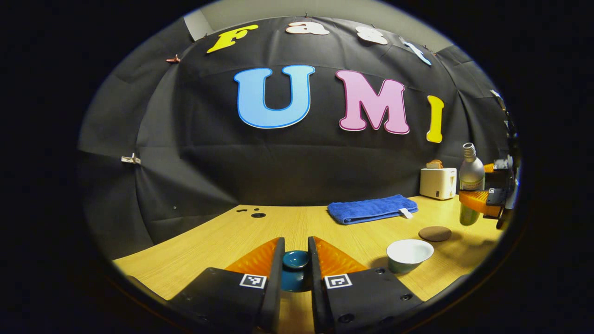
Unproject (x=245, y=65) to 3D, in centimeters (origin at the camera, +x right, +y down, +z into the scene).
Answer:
(-22.3, -52.4, 47.1)

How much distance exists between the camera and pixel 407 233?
0.907 ft

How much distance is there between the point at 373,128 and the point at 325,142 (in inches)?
9.15

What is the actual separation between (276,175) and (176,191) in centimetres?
47.9

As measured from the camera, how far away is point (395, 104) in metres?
0.509

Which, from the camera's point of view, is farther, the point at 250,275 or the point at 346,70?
the point at 346,70

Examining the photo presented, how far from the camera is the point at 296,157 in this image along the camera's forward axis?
58.7cm

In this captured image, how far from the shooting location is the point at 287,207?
0.646 metres

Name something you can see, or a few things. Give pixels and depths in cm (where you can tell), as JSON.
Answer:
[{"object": "table", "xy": [222, 236], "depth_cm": 31.9}, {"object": "open teacup", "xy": [409, 254]}, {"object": "teal lid", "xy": [295, 266], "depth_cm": 9.8}]

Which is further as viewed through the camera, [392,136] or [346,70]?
[392,136]

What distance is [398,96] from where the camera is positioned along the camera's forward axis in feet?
1.630

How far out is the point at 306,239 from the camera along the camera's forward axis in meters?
0.336

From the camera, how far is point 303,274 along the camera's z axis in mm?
93

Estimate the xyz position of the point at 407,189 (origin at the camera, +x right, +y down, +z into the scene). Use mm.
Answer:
(599, 119, 626)

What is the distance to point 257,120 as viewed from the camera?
1.746 feet

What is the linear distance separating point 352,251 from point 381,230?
0.145 meters

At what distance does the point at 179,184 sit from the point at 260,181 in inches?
15.13

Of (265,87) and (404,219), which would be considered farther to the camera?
(265,87)
